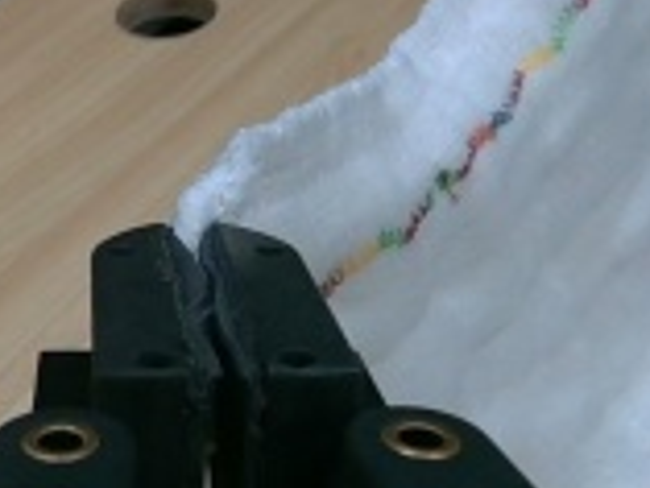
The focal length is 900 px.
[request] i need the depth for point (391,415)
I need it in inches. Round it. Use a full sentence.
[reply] From the viewpoint of this photo, point (391,415) is 3 inches away.
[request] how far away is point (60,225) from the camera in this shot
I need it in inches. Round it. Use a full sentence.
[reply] Point (60,225) sits 13 inches from the camera.
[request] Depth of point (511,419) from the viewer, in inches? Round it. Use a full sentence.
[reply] Point (511,419) is at a depth of 9 inches.
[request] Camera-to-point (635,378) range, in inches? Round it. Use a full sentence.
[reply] Point (635,378) appears at a camera distance of 10 inches.
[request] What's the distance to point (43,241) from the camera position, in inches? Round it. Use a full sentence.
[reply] Point (43,241) is at a depth of 13 inches.
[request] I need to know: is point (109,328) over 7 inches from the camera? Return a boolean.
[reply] False
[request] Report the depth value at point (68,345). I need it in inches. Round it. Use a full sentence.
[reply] In camera coordinates, point (68,345) has a depth of 11 inches.
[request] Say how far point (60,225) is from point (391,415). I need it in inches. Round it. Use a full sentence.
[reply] The Euclidean distance from point (60,225) to point (391,415) measures 11 inches.
